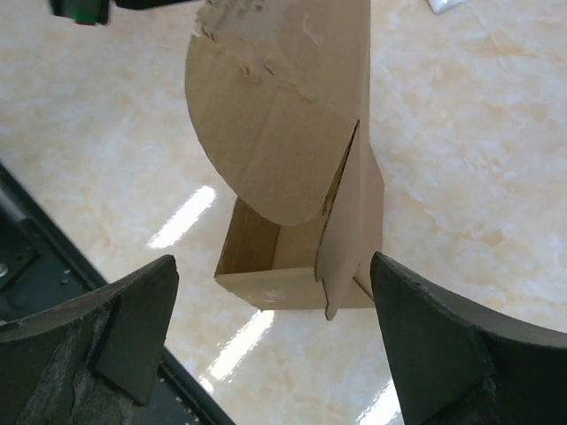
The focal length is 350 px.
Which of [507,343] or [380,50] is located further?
[380,50]

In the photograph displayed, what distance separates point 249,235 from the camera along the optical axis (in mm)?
278

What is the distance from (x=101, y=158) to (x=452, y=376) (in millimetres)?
396

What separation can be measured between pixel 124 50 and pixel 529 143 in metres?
0.457

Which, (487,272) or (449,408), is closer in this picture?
(449,408)

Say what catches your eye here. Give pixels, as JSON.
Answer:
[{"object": "box", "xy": [292, 221]}]

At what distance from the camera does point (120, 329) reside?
0.095m

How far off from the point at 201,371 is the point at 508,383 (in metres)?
0.297

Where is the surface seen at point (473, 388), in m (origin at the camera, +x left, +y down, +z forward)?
(-0.040, 0.037, 0.073)

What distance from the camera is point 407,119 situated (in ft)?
1.157

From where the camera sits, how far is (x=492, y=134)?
0.340m

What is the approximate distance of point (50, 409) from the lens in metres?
0.067

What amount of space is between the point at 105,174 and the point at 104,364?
0.334 m

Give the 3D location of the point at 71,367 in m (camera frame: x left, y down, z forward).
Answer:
(0.045, 0.032, 0.072)

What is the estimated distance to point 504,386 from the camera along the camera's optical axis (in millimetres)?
63

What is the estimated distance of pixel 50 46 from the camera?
1.405ft

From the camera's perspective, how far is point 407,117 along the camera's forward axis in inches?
13.92

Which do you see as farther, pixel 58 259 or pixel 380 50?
pixel 380 50
